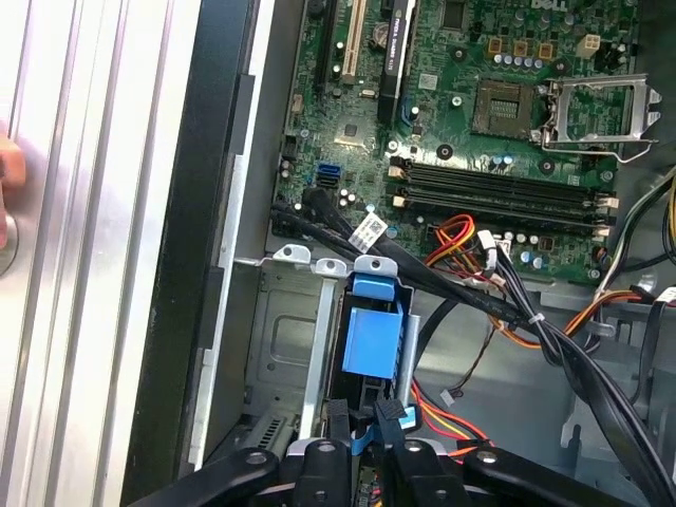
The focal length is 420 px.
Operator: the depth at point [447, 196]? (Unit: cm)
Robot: around 30 cm
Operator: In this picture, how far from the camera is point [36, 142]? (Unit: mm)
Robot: around 347 mm
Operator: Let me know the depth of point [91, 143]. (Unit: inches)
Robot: around 14 in
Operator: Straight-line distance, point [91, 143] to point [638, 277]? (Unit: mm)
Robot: around 443 mm
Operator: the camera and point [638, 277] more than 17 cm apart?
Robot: yes
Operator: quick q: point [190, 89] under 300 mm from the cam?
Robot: yes
